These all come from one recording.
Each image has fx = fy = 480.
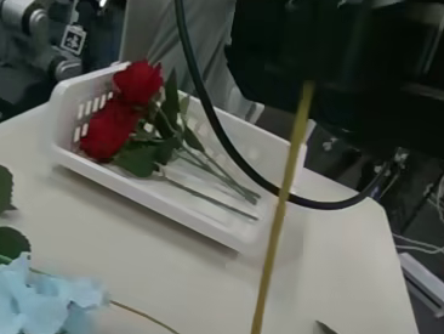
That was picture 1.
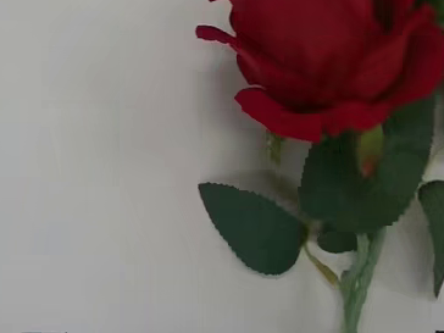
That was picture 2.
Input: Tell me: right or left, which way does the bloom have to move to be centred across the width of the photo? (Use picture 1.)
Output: Right
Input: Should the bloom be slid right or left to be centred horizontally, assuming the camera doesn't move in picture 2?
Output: Left
